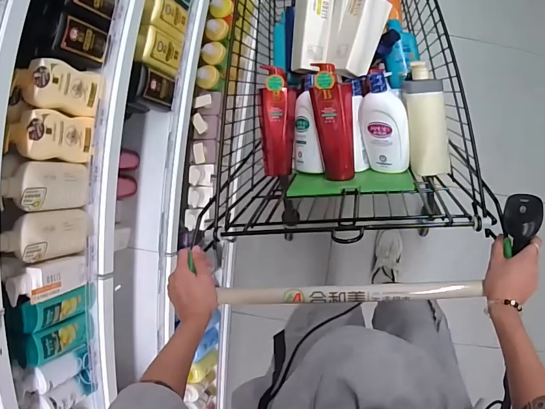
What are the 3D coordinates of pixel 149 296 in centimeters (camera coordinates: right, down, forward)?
(-35.2, 25.5, 108.6)

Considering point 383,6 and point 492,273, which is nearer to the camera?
point 492,273

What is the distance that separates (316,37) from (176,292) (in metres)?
0.635

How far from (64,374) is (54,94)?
21.46 inches

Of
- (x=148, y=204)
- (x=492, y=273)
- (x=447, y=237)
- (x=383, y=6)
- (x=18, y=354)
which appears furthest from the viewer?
(x=447, y=237)

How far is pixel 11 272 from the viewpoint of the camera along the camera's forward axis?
0.621 m

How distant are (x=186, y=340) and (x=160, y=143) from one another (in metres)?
0.684

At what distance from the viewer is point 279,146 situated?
0.909 m

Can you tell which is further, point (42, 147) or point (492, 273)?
point (42, 147)

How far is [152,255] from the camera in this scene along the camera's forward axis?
108.7 centimetres

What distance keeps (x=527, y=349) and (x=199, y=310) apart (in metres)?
0.468

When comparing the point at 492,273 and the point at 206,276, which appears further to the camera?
the point at 206,276

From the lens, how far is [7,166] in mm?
607

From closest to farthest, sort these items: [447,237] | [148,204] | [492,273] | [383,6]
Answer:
[492,273], [383,6], [148,204], [447,237]

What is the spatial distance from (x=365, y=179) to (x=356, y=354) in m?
0.442

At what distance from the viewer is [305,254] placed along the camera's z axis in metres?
1.548

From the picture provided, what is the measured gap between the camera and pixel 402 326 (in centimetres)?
62.9

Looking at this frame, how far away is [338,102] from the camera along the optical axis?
0.781 m

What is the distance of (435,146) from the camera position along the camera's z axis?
77.6 cm

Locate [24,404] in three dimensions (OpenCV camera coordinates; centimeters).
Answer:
(-48.9, 36.6, 59.9)

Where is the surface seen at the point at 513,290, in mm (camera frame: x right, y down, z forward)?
(335, 112, 479)

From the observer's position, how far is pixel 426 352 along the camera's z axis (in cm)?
52.5

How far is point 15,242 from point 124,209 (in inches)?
22.01
